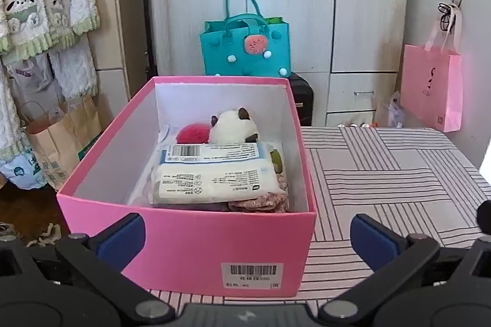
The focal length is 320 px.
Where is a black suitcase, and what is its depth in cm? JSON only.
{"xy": [303, 93], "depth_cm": 110.7}
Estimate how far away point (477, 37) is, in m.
0.780
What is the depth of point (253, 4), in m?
1.128
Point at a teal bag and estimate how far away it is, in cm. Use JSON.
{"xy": [248, 44], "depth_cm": 100.7}
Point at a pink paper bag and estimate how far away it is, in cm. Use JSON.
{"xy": [432, 71], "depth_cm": 97.0}
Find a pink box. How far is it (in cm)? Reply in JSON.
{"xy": [189, 253], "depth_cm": 23.8}
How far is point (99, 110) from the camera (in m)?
1.381
